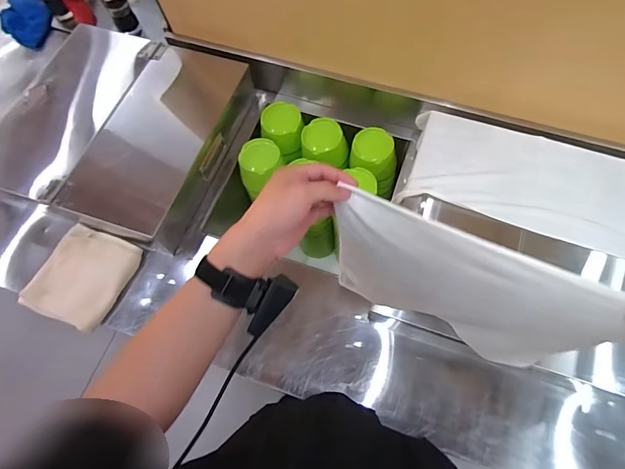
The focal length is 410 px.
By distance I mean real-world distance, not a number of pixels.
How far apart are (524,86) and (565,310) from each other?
520 mm

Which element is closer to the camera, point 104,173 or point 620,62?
point 620,62

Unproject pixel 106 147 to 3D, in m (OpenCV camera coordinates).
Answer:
(-0.414, -0.177, 0.862)

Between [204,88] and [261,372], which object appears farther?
[204,88]

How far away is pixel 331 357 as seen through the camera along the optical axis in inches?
30.12

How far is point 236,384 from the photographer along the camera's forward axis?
0.71 m

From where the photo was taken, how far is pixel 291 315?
79.2 centimetres

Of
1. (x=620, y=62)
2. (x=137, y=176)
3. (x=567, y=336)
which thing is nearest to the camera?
(x=567, y=336)

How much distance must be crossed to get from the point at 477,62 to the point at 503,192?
26.7cm

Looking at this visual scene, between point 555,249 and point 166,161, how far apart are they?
32.71 inches

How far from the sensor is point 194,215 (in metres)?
0.89

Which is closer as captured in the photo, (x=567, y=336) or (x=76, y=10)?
(x=567, y=336)

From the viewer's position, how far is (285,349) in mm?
785

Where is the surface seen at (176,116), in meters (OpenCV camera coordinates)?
(-0.309, -0.271, 0.961)

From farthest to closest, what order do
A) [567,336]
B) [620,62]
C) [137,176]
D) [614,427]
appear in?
[137,176] > [614,427] > [620,62] > [567,336]

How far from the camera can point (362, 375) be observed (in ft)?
2.48

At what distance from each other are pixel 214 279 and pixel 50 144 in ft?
3.28

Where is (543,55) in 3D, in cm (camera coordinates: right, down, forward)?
(43.0, -33.3, 73.3)

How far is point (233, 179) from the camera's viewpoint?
932 mm

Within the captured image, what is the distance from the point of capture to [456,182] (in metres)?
0.77

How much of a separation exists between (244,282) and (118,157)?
58.7cm

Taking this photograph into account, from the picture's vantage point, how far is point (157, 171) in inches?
37.82

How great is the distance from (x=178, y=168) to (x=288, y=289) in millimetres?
640
